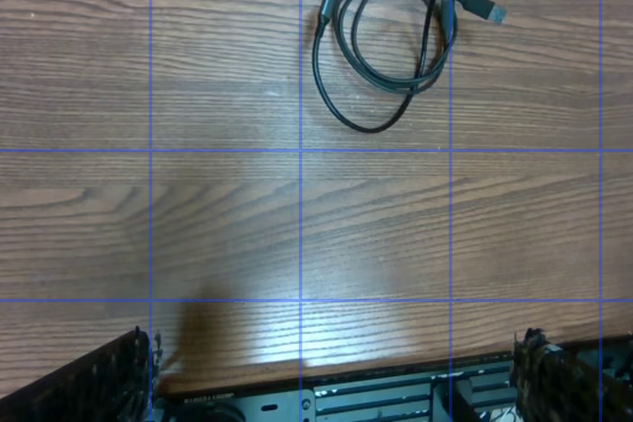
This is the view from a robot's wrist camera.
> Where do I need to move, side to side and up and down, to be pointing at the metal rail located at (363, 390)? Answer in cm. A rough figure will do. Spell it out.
two centimetres right, twenty-seven centimetres down
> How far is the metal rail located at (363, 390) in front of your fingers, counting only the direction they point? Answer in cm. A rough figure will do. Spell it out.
twenty-one centimetres
